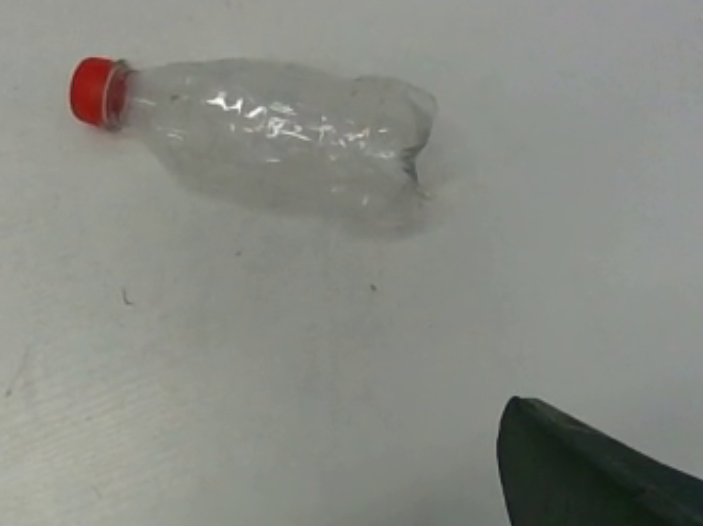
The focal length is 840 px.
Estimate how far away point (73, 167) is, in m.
0.390
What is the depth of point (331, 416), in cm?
37.1
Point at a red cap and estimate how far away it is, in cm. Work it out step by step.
Pixel: (99, 77)
Edge pixels: (95, 123), (100, 57)
Size in pixels = √((100 - 95)² + (123 - 57)²) = 66 px
True size ≈ 2.9 cm
Depth = focal length · true size / size in pixels = 840 · 2.9 / 66 = 36.9 cm
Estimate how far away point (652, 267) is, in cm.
39.4
